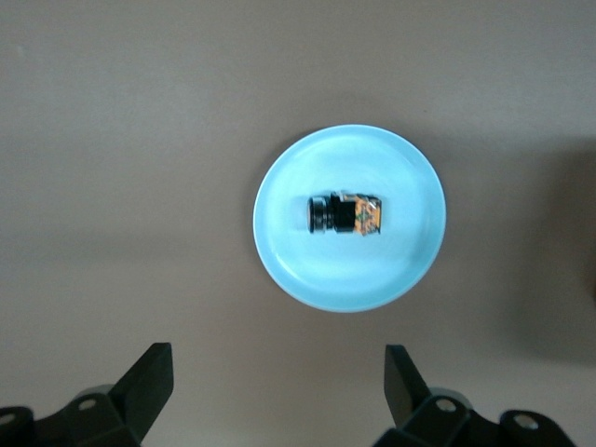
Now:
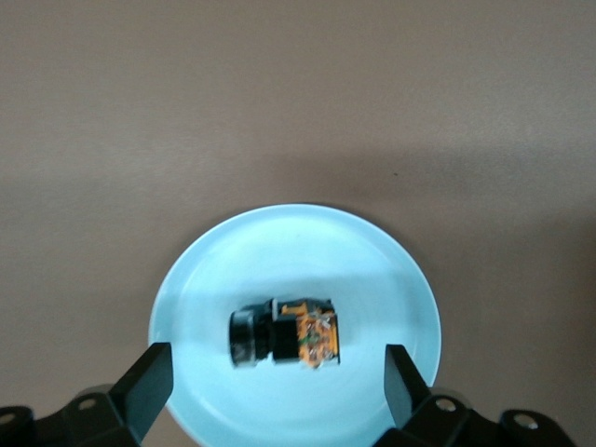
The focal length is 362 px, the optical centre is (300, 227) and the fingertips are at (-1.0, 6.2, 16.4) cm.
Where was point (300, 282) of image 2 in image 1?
[354, 181]
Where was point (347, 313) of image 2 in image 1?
[385, 204]
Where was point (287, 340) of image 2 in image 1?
[348, 215]
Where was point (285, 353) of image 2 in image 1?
[346, 223]
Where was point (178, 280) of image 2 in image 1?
[273, 176]
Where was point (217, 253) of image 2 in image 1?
[299, 159]
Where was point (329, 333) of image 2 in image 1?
[375, 213]
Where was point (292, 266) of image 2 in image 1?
[350, 170]
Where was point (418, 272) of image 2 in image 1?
[435, 178]
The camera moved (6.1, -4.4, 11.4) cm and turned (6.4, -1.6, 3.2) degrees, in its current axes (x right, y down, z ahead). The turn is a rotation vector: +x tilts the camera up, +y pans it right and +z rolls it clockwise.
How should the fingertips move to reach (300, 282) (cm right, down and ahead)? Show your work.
Match in image 1: (354, 181)
Lens distortion: small
With the camera's turn undone = (354, 181) rotated by (-6.4, 1.6, -3.2) degrees = (362, 218)
Shift in y = 218 - 282 = -64 px
Pixels from centre = 218 - 227 = -9 px
Depth = (focal length * move down - pixels from centre * move ahead) / shift = (362 * (-4.4) - (-9) * 11.4) / (-64) = (-1592.8 - (-102.6)) / (-64) = -1490.2 / (-64) = 23.3 cm
Right of the camera = (x - centre x) * depth / focal length = (300 - 300) * 23.3 / 362 = 0.0 cm
Down from the camera = (y - centre y) * depth / focal length = (282 - 227) * 23.3 / 362 = 3.5 cm
From the fingertips = (right, down, depth) - fingertips = (0.0, 3.5, 23.3) - (-1.0, 6.2, 16.4) = (1.0, -2.7, 6.9) cm
Would closing now pinch that exact spot? no
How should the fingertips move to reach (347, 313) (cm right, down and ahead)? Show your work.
Match in image 1: (385, 204)
Lens distortion: small
With the camera's turn undone = (385, 204) rotated by (-6.4, 1.6, -3.2) degrees = (395, 239)
Shift in y = 239 - 313 = -74 px
Pixels from centre = 239 - 227 = 12 px
Depth = (focal length * move down - pixels from centre * move ahead) / shift = (362 * (-4.4) - 12 * 11.4) / (-74) = (-1592.8 - 136.8) / (-74) = -1729.6 / (-74) = 23.4 cm
Right of the camera = (x - centre x) * depth / focal length = (347 - 300) * 23.4 / 362 = 3.0 cm
Down from the camera = (y - centre y) * depth / focal length = (313 - 227) * 23.4 / 362 = 5.6 cm
From the fingertips = (right, down, depth) - fingertips = (3.0, 5.6, 23.4) - (-1.0, 6.2, 16.4) = (4.0, -0.6, 7.0) cm
Would closing now pinch that exact spot? no
